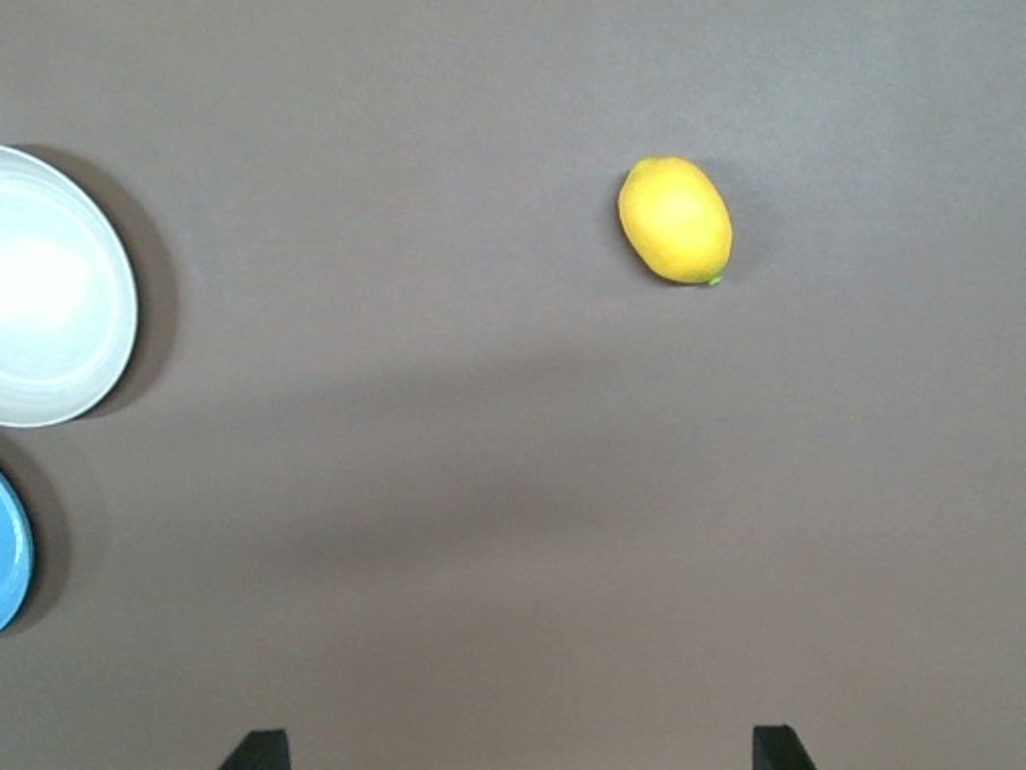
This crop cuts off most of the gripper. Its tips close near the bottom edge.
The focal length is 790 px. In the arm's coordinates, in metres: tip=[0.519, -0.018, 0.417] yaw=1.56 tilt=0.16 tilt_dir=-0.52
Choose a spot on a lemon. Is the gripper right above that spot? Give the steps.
Lemon: at (677, 224)
Where the gripper would land: (600, 388)
Error right in the picture ~ 0.050 m
Error up in the picture ~ 0.113 m
Picture right, in the arm's axes = (cos(yaw), sin(yaw)) = (cos(1.56), sin(1.56)) = (0.011, 1.000)
Picture up, in the arm's axes = (-sin(yaw), cos(yaw)) = (-1.000, 0.011)
Move = error right * picture right + error up * picture up = 0.050 * (0.011, 1.000) + 0.113 * (-1.000, 0.011) = (-0.112, 0.051) m
Goal = tip + move = (0.519, -0.018) + (-0.112, 0.051) = (0.407, 0.033) m
Length of the move = sqrt((-0.112)**2 + 0.051**2) = 0.123 m
Lined up (within 0.02 m)? 0.123 >= 0.02, so no
